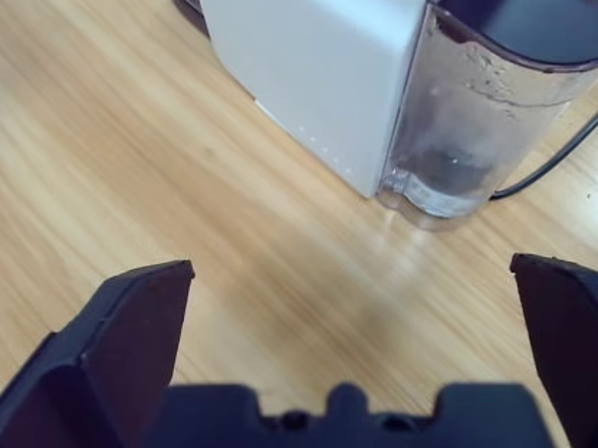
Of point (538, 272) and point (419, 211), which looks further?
point (419, 211)

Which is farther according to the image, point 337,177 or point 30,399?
point 337,177

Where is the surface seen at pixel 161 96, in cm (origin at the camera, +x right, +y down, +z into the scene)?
(-10.8, -10.0, 37.1)

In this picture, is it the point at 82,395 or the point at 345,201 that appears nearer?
the point at 82,395

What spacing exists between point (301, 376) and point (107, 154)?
0.734ft

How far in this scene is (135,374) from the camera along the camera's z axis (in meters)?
0.089

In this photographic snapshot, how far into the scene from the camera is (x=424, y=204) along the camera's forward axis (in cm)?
29.1

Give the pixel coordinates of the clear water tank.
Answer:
[485, 108]

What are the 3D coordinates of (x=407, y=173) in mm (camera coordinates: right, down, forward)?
(70, -33, 275)

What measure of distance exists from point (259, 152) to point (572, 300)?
0.286 meters

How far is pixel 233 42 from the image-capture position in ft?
1.076

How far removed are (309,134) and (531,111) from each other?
169mm

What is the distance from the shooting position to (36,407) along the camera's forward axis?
0.069 meters

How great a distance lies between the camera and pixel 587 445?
2.93 inches

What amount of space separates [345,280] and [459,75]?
6.29 inches

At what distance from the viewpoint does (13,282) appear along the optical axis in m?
0.312

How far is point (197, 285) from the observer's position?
30.6 centimetres

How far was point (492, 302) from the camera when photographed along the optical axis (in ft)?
0.958
